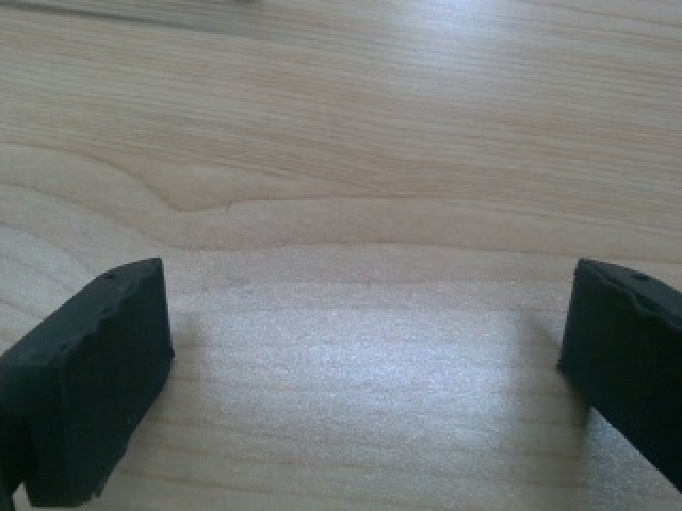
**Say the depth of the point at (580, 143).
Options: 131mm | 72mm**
131mm

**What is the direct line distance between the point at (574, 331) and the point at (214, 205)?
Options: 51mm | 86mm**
86mm

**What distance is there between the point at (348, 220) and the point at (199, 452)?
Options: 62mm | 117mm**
62mm

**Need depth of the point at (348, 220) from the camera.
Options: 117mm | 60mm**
117mm

